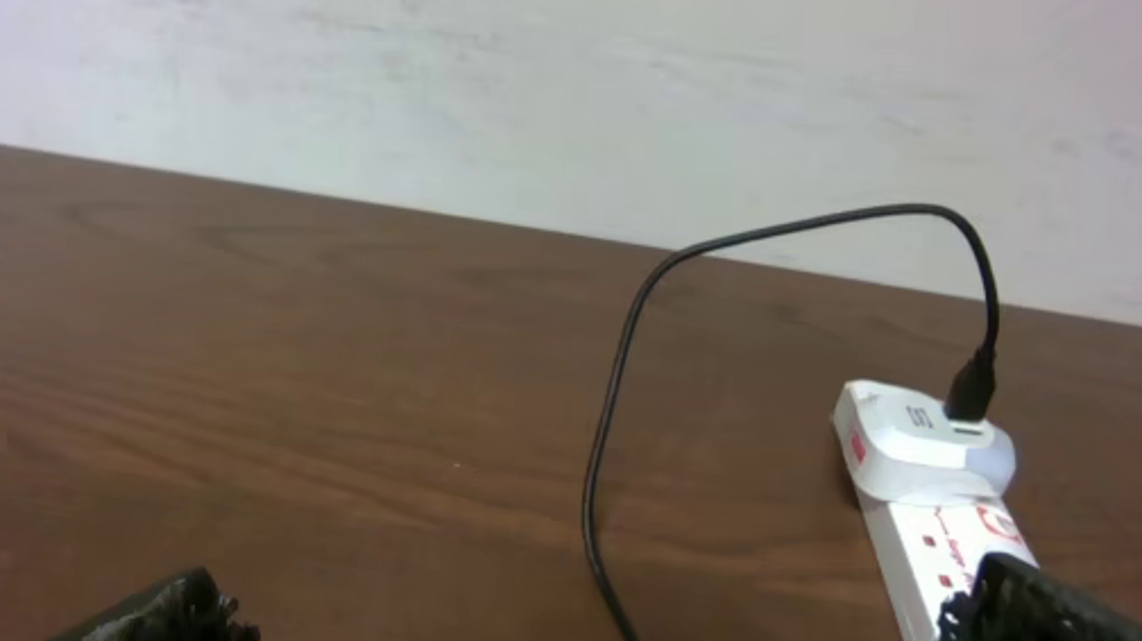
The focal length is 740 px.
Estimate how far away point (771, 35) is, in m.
0.526
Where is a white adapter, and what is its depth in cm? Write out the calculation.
Location: (932, 465)
Opposite edges: (885, 577), (1018, 534)
Apparent size = √((1018 - 885)² + (577 - 534)²) = 140 px
True size ≈ 5.8 cm
Depth = focal length × true size / apparent size = 740 × 5.8 / 140 = 30.7 cm
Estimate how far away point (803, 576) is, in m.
0.320
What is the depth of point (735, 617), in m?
0.298
